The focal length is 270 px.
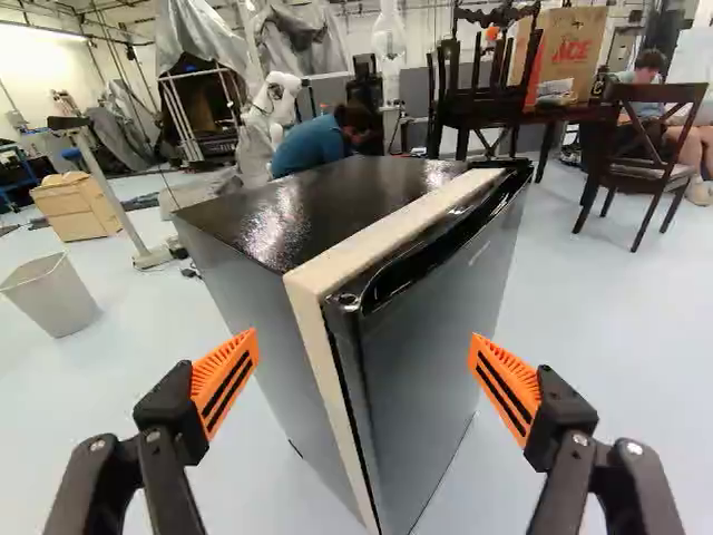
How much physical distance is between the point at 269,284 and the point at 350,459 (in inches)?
12.26

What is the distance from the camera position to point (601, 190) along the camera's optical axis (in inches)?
92.06

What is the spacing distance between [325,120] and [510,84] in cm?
147.0

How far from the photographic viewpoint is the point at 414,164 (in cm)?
52.6

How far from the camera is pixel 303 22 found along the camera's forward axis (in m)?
2.933

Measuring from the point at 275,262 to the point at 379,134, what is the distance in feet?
6.304

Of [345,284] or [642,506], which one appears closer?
[642,506]

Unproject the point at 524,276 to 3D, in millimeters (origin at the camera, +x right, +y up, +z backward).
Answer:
(869, 13, -1481)

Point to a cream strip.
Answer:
(389, 223)

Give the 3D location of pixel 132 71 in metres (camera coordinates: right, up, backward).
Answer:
(-5.021, 4.408, -5.399)

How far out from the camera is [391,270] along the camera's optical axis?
0.231 meters

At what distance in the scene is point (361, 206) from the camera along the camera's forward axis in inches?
14.08

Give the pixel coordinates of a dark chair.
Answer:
[644,168]

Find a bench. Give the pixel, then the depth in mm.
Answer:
(573, 115), 1847 mm

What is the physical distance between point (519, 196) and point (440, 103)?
82.50 inches

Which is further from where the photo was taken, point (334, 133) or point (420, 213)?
point (334, 133)

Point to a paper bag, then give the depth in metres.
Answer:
(568, 54), 1.857 metres

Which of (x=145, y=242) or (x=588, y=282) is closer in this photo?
(x=588, y=282)

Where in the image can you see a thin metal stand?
(110, 194)

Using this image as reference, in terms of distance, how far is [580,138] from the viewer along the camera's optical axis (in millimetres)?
3054

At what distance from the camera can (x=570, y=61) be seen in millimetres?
1879

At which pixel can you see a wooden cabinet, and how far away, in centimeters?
(84, 211), 236.9 centimeters

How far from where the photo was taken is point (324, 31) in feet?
10.180
